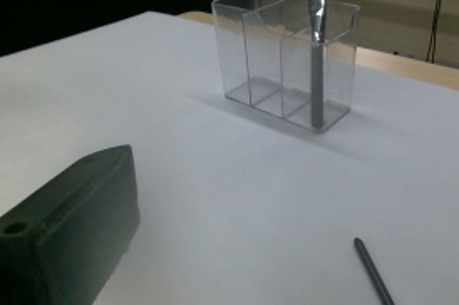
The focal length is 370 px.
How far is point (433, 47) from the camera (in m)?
1.424
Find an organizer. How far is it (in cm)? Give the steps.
Pixel: (262, 17)
Opposite edges: (220, 54), (354, 66)
Span in pixels = sqrt((354 - 220)^2 + (66 - 54)^2) = 135 px
Physical span: about 13.0 cm
Depth = focal length * physical span / span in pixels = 370 * 13.0 / 135 = 35.6 cm
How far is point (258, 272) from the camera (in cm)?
21.2
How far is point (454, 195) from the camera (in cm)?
25.7
